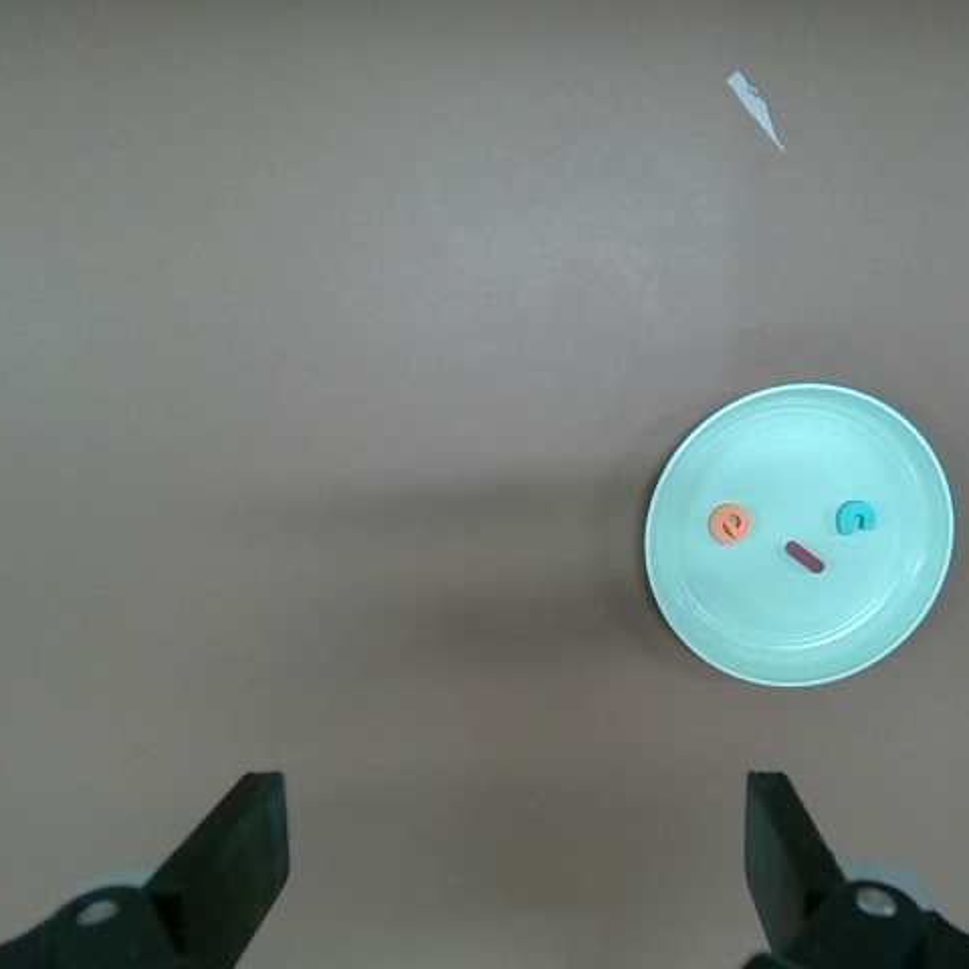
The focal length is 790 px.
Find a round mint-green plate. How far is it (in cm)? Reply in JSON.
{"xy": [832, 574], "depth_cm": 51.7}
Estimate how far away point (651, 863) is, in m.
0.558
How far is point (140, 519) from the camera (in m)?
0.508
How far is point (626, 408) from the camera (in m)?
0.503
